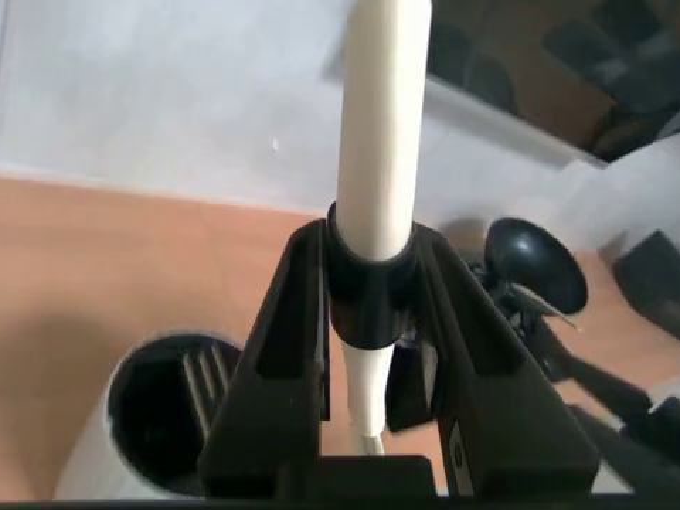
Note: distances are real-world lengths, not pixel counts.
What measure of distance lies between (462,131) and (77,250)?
71.5 cm

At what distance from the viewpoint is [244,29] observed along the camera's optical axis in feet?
2.16

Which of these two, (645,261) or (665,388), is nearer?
(665,388)

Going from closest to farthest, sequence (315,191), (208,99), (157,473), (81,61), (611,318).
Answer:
(157,473) < (81,61) < (208,99) < (315,191) < (611,318)

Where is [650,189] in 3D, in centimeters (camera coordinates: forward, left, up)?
(134.6, -89.8, 19.1)

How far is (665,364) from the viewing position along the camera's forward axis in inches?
46.63

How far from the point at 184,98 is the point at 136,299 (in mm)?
315

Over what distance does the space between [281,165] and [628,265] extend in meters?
1.15

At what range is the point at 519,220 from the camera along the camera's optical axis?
1.07 meters

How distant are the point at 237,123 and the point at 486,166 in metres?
0.56

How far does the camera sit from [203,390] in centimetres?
36.3

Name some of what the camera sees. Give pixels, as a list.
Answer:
- handle (381, 115)

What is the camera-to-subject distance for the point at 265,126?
2.636 feet

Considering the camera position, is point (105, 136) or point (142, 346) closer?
point (142, 346)

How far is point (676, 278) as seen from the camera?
130.1 cm

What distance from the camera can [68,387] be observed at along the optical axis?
1.620 ft

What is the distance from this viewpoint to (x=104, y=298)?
59.1 cm

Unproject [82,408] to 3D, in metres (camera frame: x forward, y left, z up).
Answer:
(0.487, 0.276, -0.164)
